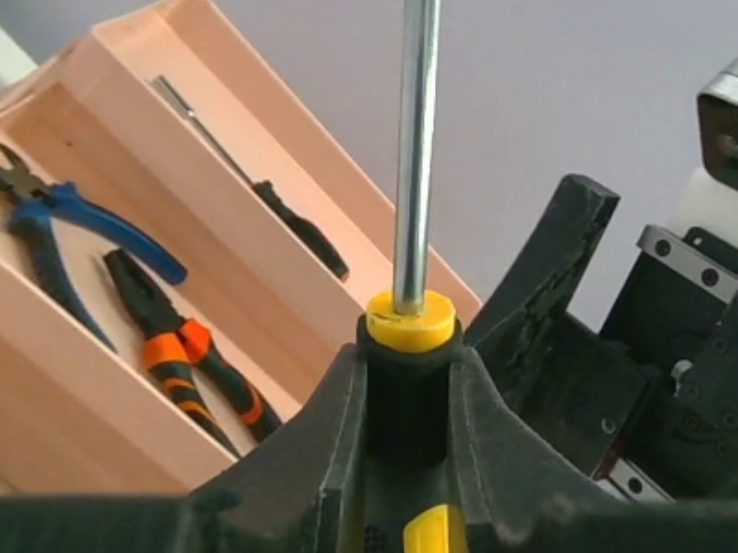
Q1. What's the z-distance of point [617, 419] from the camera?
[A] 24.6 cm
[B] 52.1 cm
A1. A

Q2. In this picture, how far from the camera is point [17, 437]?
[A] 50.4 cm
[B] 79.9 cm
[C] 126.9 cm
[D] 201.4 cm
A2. A

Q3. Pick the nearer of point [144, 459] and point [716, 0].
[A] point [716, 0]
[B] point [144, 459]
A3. B

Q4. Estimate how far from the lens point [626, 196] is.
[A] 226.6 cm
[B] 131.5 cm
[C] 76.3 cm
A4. C

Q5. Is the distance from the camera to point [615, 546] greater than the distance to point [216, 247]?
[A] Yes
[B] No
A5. B

